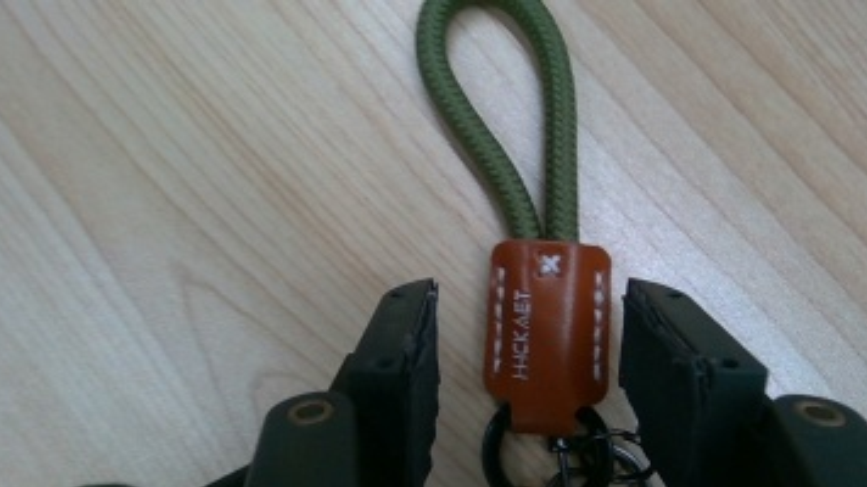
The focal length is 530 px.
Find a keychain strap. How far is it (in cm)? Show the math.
Position in the image: (434, 25)
Endpoints: (445, 121), (574, 119)
Size in pixels = sqrt((574 - 445)**2 + (121 - 119)**2) = 129 px
True size ~ 2.9 cm
Distance from the camera = focal length * true size / size in pixels = 530 * 2.9 / 129 = 11.9 cm
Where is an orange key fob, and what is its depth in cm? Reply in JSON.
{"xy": [546, 351], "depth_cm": 10.2}
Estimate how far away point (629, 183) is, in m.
0.119
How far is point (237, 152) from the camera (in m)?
0.123
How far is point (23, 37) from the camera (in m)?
0.126
